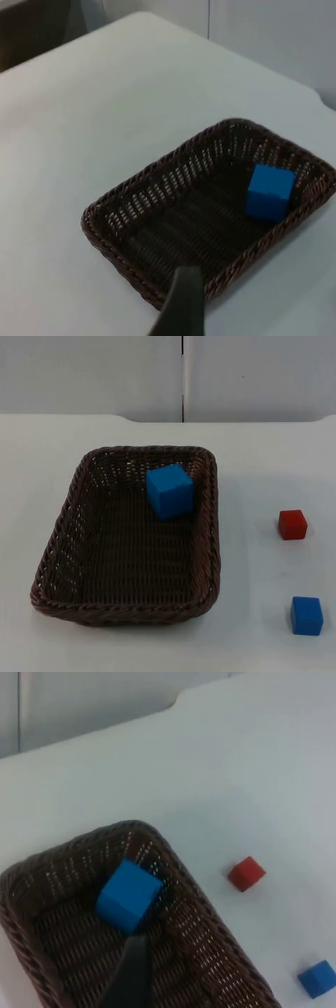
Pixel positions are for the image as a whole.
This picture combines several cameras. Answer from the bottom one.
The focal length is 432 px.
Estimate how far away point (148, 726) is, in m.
0.670
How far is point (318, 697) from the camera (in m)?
0.786
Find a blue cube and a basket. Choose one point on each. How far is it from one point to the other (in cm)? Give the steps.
Blue cube: pixel (128, 895), depth ≈ 43.3 cm
Basket: pixel (27, 880), depth ≈ 42.3 cm
Offset in the image plane ≈ 10.0 cm
Depth offset = 43.3 - 42.3 = 1.0 cm
Straight-line distance = √(offset in the image plane² + depth offset²) = √(10.0² + 1.0²) = 10.0 cm
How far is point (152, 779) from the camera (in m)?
0.616
